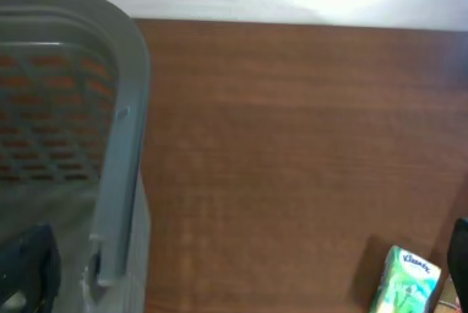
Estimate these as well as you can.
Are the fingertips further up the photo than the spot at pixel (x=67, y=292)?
Yes.

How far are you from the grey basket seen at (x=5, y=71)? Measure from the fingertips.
I'd put it at 0.261 m.

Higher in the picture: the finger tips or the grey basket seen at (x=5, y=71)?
In the picture, the grey basket seen at (x=5, y=71) appears higher than the finger tips.

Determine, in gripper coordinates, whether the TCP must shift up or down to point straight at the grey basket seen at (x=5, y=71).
Move down.

